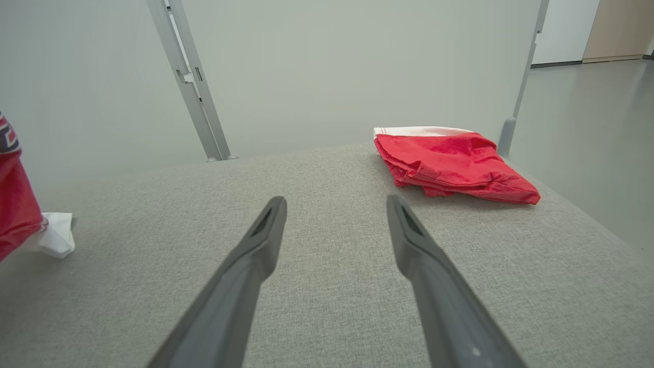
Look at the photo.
Prompt: Please tell me whether the spot at pixel (474,263) or the spot at pixel (407,238) is farther from the camera.
Response: the spot at pixel (474,263)

Prompt: Please tell me whether the spot at pixel (482,277) or the spot at pixel (375,27) is farther from the camera.
Response: the spot at pixel (375,27)

Prompt: Please tell me whether the spot at pixel (180,145) or the spot at pixel (225,37) is farther from the camera.
Response: the spot at pixel (180,145)

Prompt: Give the 3D distance separating the spot at pixel (474,263) and the spot at pixel (225,37). I need it in centimetres.
Response: ~73.2 cm

Prompt: depth from camera for the spot at pixel (559,48)
I need it in centimetres.
Response: ~249.8 cm

